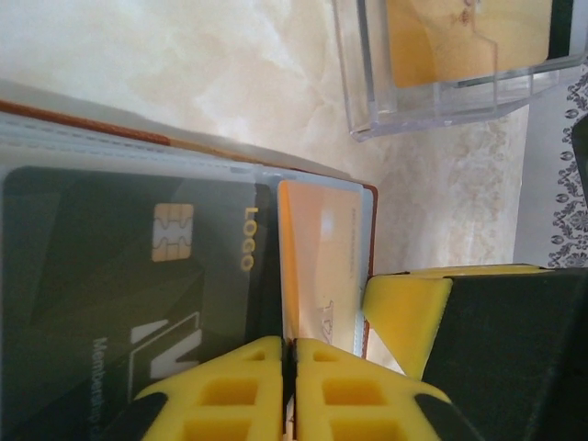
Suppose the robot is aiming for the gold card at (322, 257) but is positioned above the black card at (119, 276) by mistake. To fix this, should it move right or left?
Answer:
Right
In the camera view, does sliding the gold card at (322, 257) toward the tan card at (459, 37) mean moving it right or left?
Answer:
Right
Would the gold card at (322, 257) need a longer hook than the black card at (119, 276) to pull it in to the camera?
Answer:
Yes
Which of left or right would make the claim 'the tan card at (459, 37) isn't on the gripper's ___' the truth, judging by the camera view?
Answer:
Left
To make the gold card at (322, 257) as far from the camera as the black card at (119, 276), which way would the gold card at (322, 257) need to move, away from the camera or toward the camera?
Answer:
Toward the camera
